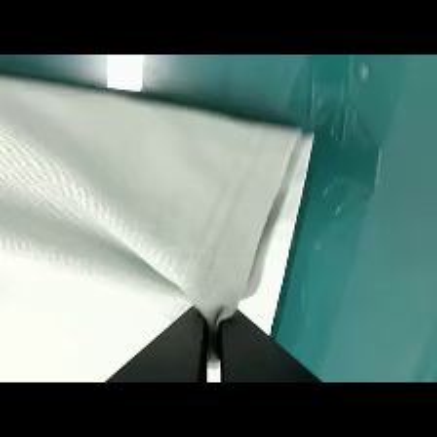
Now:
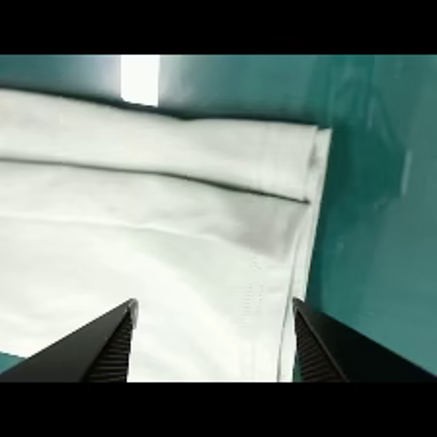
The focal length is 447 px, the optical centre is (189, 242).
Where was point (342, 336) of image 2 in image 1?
on the gripper
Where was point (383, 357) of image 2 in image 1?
on the gripper
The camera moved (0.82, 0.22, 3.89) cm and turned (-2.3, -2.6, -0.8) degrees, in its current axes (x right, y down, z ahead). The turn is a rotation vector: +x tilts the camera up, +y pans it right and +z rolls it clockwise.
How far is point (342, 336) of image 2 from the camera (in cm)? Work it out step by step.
In image 1: it moves with the camera, so can't triangulate
Depth ≈ 12.8 cm
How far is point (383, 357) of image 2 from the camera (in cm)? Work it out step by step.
In image 1: it moves with the camera, so can't triangulate
Depth ≈ 11.4 cm
